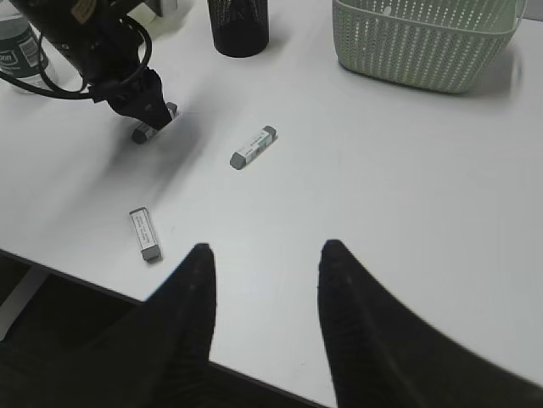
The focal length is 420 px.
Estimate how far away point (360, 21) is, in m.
0.472
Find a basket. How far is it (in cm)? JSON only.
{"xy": [424, 42], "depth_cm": 45.6}
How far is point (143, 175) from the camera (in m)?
0.430
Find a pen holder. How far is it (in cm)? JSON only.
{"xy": [240, 25], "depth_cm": 52.4}
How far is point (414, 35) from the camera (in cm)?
45.4
